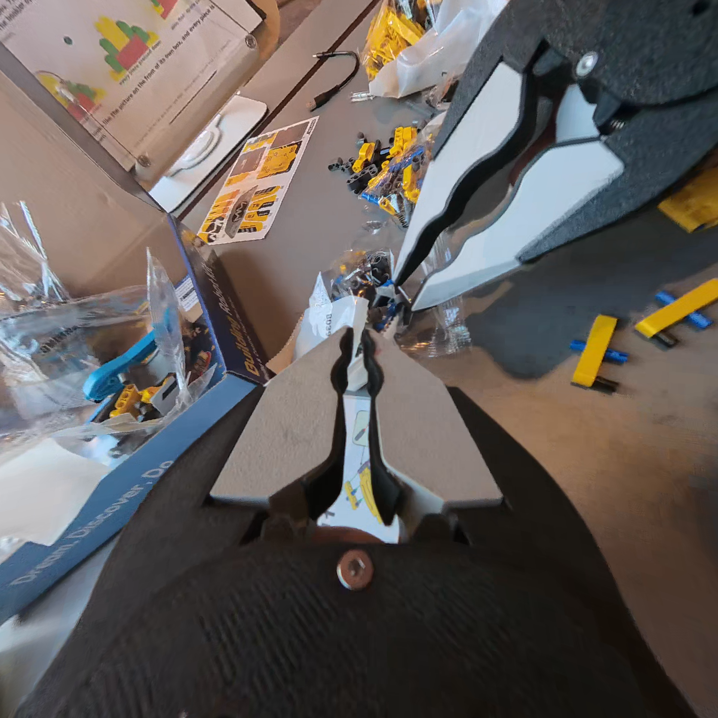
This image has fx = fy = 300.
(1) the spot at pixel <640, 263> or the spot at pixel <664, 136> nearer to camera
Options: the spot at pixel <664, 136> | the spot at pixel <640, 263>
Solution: the spot at pixel <664, 136>
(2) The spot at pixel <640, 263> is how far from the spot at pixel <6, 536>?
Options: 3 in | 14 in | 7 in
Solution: 14 in
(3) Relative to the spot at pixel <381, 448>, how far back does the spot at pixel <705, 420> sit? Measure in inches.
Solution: 2 in
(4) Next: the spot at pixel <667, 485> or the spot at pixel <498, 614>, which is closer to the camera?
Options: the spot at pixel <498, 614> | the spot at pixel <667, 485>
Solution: the spot at pixel <498, 614>
